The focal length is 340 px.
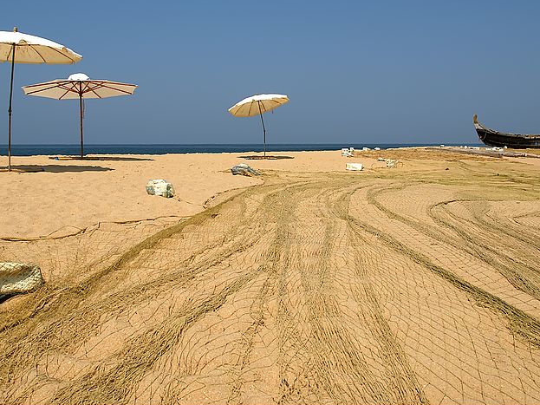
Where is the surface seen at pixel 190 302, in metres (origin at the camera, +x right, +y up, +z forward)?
(-0.63, -0.77, 2.68)

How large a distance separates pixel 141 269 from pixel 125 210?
201 centimetres

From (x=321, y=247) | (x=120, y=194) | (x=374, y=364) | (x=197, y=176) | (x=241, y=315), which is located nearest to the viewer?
(x=374, y=364)

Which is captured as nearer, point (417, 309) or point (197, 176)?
point (417, 309)

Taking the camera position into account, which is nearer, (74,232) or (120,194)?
(74,232)

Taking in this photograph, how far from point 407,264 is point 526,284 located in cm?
93

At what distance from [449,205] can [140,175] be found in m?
6.81

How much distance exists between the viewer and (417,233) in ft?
14.4

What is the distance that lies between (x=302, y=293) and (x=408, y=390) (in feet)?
3.65

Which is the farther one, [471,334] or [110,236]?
[110,236]

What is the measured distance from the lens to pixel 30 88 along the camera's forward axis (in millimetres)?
11588

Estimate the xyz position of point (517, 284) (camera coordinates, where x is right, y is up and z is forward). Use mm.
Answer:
(2116, -690, 3068)

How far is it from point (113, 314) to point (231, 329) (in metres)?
0.89

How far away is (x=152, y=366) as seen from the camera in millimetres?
2009

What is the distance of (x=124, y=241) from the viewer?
380cm

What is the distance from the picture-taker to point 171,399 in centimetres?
179

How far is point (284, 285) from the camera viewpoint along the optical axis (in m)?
2.99

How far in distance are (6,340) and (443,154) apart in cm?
2098

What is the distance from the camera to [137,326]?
2377mm

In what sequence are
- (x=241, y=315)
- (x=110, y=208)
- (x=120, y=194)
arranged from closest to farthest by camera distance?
(x=241, y=315), (x=110, y=208), (x=120, y=194)

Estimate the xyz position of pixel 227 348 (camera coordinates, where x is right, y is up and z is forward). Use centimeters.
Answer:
(-27, -91, 219)

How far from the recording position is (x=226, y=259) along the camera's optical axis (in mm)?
3489

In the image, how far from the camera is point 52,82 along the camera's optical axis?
37.9 ft
